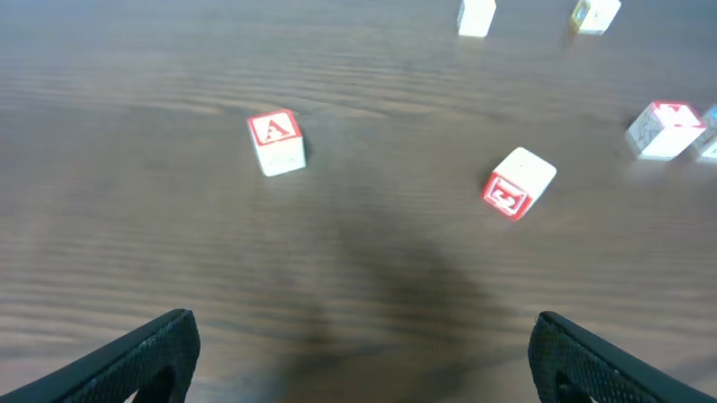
Given the gripper's current pointing direction, how far ahead of the fingertips is the pale cube near (472, 16)? (Unit: inches) Reply in plain English. Along where the gripper points, the separation between its tips and the pale cube near (472, 16) is 13 inches.
Estimate how far from the lens the red-faced cube near (668, 127) is. (Unit: inches) Reply in plain English. From the viewpoint of this photo, the red-faced cube near (668, 127) is 10 inches away.
camera view, up or down, to get the fingers pointed at the pale cube near (472, 16)
Reply in plain English. For the fingers to point right at the pale cube near (472, 16), the wrist-cam view says move up.
Can you confirm the pale cube near (472, 16) lies to the right of the end effector? Write 1 for yes and 0 for no. 1
How much left-right adjustment before the fingers are lined up with the red-faced cube near (668, 127)? (Unit: inches) Reply in plain English. The side-to-side move that centers the gripper on the red-faced cube near (668, 127) is 9 inches to the right.
